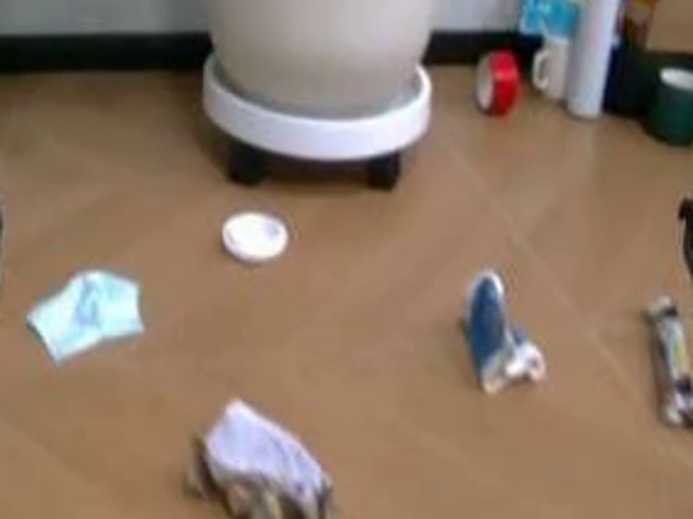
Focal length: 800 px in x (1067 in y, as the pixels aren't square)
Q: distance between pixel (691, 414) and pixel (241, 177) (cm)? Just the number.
69.9
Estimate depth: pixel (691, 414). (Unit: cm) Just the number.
93.9
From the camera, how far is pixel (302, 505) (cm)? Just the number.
69.5
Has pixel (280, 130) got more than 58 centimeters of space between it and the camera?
yes
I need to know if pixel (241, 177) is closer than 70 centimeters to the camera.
no
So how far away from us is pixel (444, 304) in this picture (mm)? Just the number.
1074
